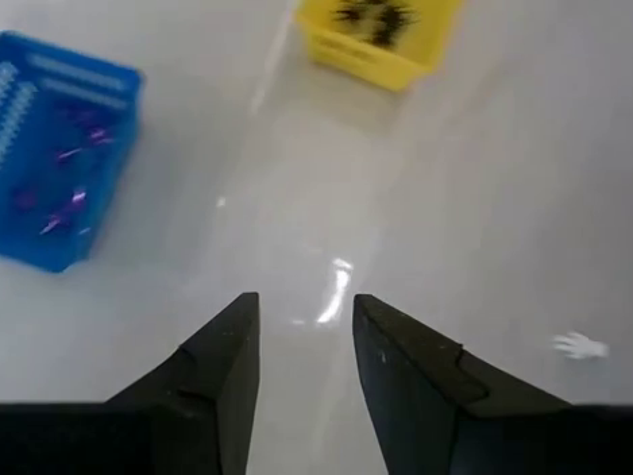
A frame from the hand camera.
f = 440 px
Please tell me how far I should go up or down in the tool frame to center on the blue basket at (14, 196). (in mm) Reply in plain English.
The up/down offset of the blue basket at (14, 196) from the tool axis, in the gripper's frame, is 31 mm down.

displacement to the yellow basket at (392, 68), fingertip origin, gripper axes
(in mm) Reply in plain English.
My fingers reach the yellow basket at (392, 68) once I move 85 mm to the right, 63 mm up and 267 mm forward.

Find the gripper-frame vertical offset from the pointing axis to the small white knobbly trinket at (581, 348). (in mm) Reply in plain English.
For the arm to point straight at the small white knobbly trinket at (581, 348), its up/down shift in the tool frame is 142 mm down.

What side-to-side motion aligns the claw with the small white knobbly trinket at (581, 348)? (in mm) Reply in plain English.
The lateral shift required before the jaws line up with the small white knobbly trinket at (581, 348) is 233 mm to the right.

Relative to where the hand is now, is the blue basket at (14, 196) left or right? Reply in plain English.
Relative to my fingers, the blue basket at (14, 196) is on my left.

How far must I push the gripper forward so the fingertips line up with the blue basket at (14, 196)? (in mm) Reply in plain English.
The approach-axis offset between the TCP and the blue basket at (14, 196) is 235 mm.

